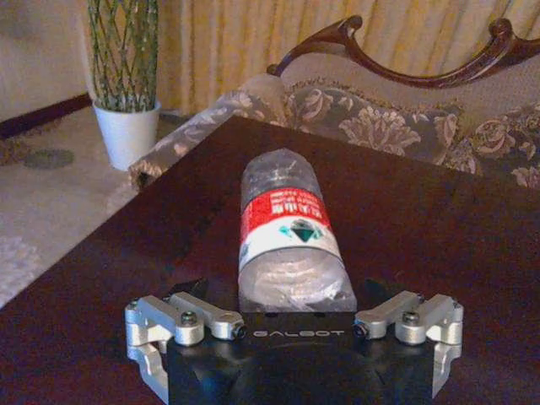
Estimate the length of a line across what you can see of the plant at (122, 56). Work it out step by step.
Actual span ~ 28.6 cm
Opposite edges: (93, 56), (156, 56)
Span in pixels = 156 - 93 = 63 px
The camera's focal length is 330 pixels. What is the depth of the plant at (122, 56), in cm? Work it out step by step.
Distance from the camera = focal length * actual span / span in pixels = 330 * 28.6 / 63 = 149.8 cm
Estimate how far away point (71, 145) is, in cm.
195.8
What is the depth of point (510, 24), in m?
1.274
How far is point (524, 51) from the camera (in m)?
1.306
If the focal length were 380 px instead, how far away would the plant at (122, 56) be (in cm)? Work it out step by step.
Distance from the camera = focal length * actual span / span in pixels = 380 * 28.6 / 63 = 172.5 cm
